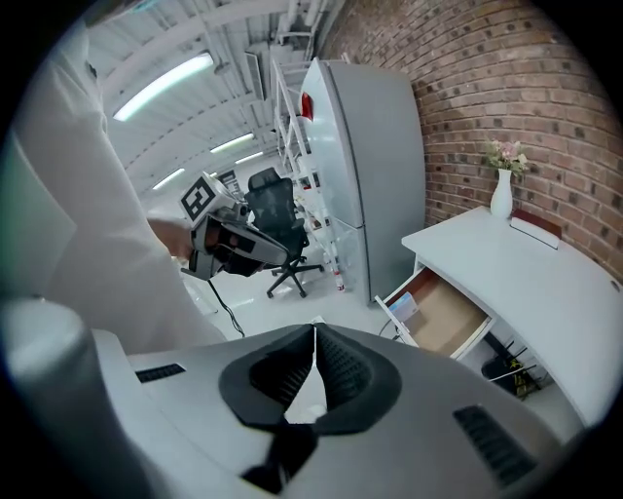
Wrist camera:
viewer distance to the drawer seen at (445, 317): 41.1 centimetres
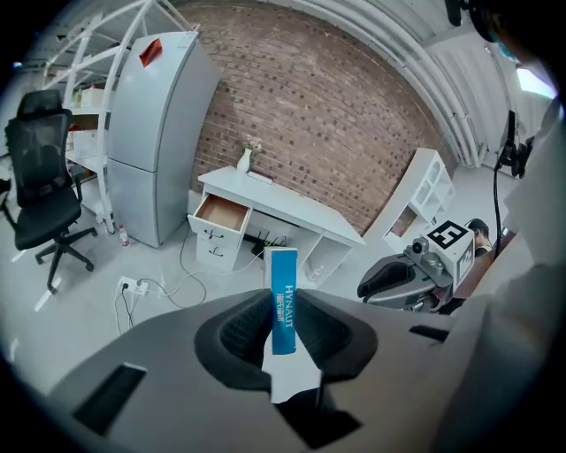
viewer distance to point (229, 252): 103.0 centimetres
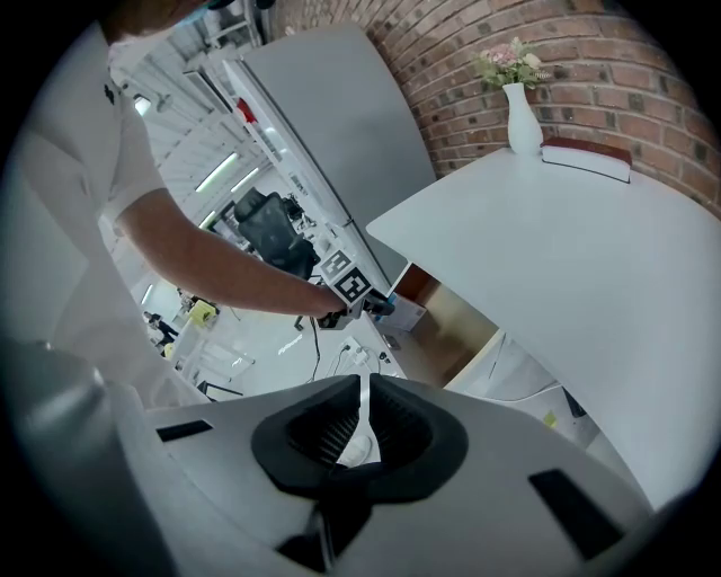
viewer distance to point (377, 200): 74.2 centimetres
